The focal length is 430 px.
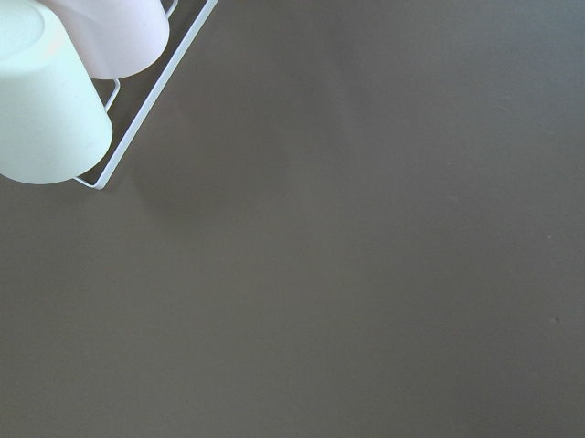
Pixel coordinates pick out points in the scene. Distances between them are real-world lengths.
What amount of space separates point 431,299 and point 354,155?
13.6 centimetres

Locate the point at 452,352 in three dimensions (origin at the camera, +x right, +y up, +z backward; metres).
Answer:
(0.131, -0.108, -0.351)

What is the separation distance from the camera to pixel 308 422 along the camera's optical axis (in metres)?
0.346

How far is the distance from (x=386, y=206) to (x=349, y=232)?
37 mm

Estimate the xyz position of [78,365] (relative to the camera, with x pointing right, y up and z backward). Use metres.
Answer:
(-0.174, -0.117, -0.344)

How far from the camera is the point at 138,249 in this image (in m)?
0.349

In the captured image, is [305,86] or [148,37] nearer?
[148,37]

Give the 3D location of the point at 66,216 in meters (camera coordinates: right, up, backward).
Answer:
(-0.186, 0.004, -0.349)

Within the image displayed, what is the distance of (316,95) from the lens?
358 millimetres

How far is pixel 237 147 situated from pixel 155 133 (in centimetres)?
6.8

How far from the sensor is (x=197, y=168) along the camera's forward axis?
35.3 cm

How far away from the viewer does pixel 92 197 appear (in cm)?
35.0

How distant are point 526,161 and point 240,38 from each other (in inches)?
10.33

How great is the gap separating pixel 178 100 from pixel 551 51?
0.322 m

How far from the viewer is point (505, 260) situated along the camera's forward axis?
355mm

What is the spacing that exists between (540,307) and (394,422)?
0.506ft

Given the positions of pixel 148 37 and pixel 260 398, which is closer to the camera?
pixel 148 37

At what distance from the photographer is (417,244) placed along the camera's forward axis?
354 millimetres

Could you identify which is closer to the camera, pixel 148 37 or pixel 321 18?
pixel 148 37

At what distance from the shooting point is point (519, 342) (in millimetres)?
352

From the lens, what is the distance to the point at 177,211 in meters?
0.351
